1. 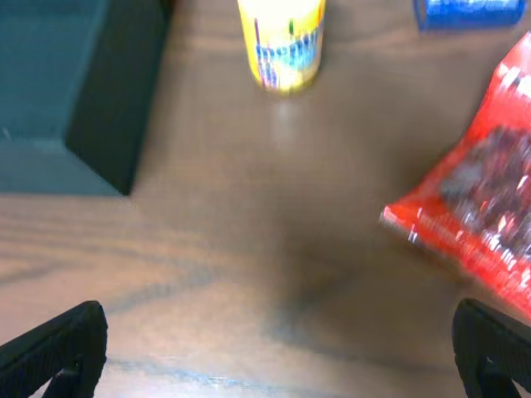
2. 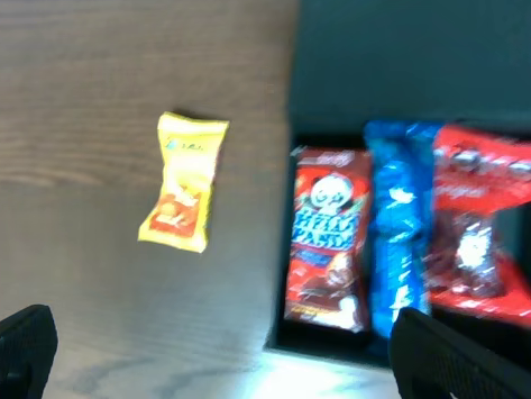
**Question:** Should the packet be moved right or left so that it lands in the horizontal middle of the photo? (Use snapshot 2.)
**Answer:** right

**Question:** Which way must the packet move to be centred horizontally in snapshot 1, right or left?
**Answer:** left

